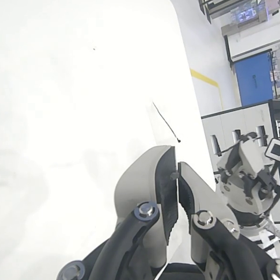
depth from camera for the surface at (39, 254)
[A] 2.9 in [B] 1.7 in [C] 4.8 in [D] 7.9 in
D
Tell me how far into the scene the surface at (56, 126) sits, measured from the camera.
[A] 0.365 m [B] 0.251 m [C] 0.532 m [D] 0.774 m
B
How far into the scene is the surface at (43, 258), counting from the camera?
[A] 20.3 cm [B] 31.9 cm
A
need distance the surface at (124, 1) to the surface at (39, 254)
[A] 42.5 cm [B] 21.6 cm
A
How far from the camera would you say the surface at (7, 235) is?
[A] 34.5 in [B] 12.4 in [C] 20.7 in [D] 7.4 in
D
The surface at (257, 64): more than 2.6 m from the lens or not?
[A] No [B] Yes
B
